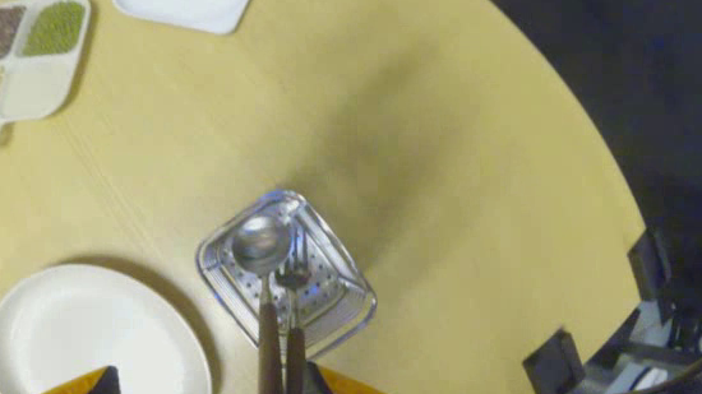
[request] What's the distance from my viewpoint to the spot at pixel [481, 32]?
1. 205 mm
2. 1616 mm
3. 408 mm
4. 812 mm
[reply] 3.
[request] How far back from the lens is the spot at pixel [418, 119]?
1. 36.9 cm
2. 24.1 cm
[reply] 1.
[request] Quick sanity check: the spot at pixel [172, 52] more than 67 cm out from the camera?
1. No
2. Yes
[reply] 1.
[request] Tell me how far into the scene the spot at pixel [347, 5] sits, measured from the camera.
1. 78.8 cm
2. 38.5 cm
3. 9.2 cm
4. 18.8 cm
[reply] 2.
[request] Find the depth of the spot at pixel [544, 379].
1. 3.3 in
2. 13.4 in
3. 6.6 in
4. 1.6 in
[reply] 2.
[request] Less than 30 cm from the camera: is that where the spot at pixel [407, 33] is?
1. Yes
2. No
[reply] 2.
